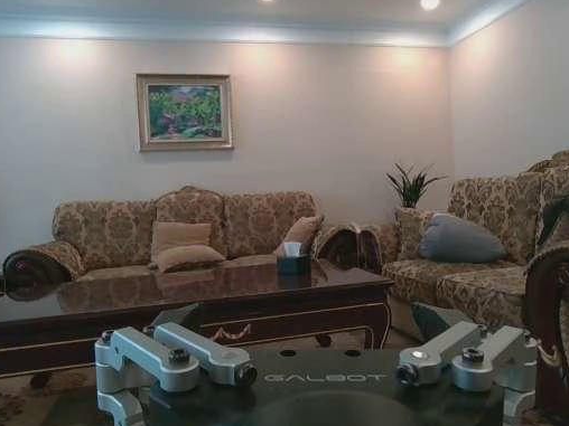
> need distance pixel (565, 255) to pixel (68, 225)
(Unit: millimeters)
3152
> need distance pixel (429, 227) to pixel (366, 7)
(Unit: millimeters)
2321
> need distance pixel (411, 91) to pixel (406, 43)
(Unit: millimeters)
475
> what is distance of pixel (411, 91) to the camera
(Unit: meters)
4.278
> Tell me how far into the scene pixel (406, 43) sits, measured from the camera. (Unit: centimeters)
426.2
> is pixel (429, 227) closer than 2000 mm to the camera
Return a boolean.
False
